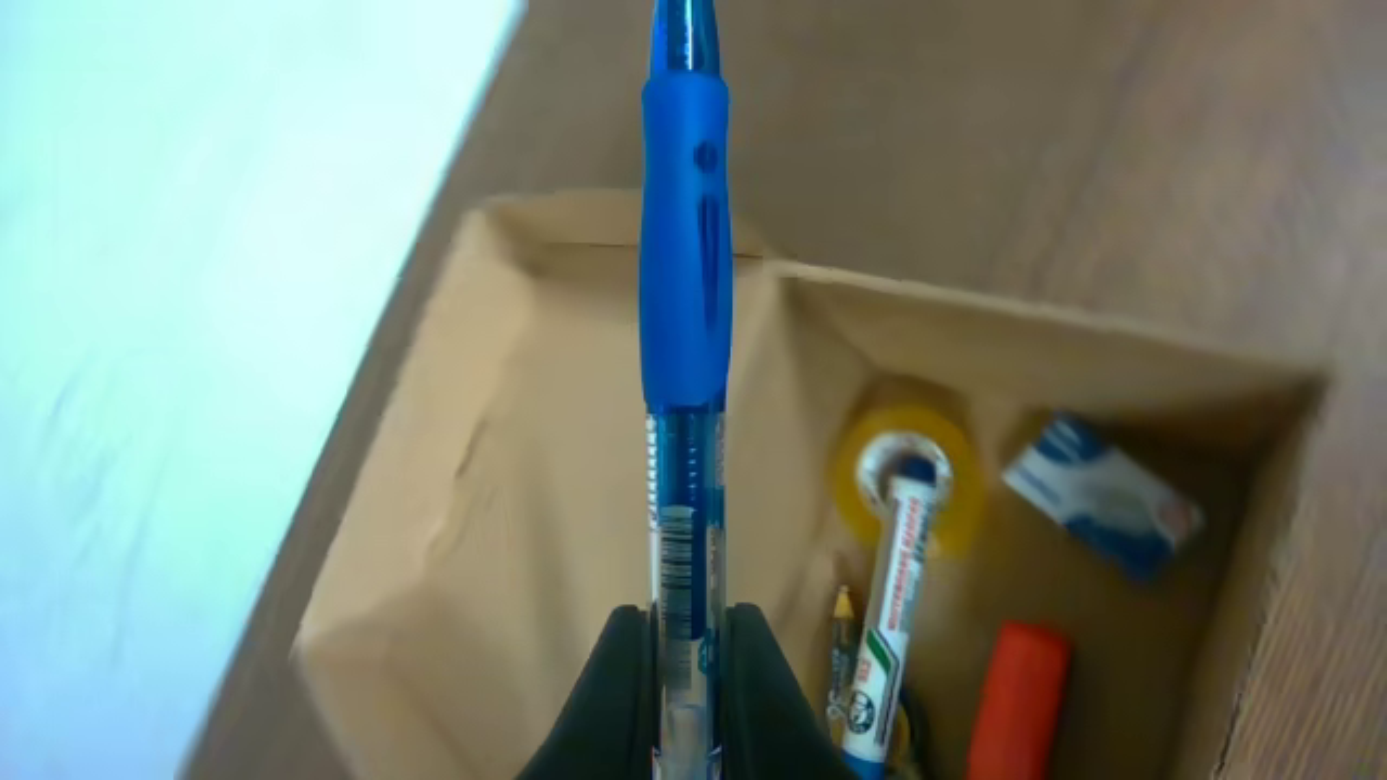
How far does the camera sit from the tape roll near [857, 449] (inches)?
10.6
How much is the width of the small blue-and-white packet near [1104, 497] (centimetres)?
3.0
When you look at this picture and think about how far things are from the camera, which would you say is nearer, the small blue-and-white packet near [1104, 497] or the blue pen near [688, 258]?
blue pen
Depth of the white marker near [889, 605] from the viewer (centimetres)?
23.3
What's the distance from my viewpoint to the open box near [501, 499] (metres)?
0.273
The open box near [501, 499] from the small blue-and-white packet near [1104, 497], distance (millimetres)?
212
